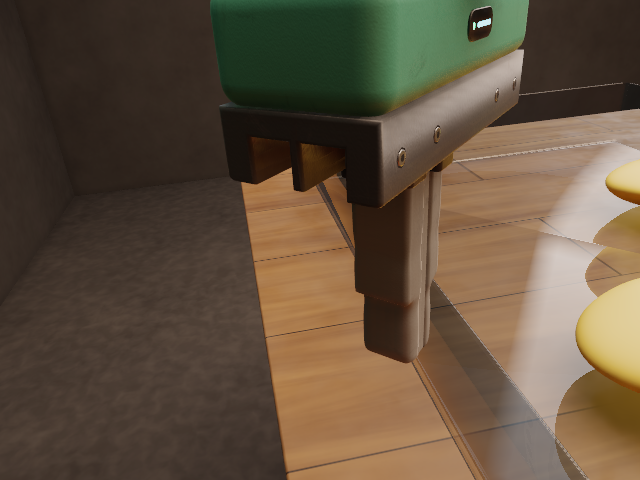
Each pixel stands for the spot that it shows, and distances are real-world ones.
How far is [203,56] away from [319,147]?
2.798 m

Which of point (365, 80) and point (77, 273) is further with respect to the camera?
point (77, 273)

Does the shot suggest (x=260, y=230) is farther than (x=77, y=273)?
No

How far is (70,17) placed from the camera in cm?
249.2

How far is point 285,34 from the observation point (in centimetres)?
10.7

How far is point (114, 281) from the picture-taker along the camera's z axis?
1.965m

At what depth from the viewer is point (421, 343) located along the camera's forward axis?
0.645ft

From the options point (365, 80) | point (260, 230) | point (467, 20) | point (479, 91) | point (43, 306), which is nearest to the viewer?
point (365, 80)

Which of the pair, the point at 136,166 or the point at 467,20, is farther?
the point at 136,166

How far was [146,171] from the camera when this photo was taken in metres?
2.886

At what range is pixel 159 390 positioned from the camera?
1.402m

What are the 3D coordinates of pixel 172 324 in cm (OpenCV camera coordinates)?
(-49.0, 28.1, 167.9)

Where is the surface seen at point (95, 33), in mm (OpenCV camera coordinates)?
(-1128, -1038, 2542)

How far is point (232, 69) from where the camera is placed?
11.9cm

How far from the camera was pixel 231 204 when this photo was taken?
8.502 feet

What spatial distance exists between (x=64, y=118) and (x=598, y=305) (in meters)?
2.889

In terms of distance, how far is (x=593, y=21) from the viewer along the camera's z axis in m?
3.005

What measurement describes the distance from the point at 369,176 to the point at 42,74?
2.965m

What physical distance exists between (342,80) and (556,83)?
3488 mm

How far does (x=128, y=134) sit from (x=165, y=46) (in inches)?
20.34

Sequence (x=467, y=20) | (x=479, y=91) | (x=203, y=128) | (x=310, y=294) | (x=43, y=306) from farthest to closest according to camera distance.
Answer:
(x=203, y=128) > (x=43, y=306) > (x=310, y=294) > (x=479, y=91) > (x=467, y=20)

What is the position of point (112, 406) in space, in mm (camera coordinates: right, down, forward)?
(-557, 447, 1359)

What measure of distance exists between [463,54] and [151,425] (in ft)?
4.436
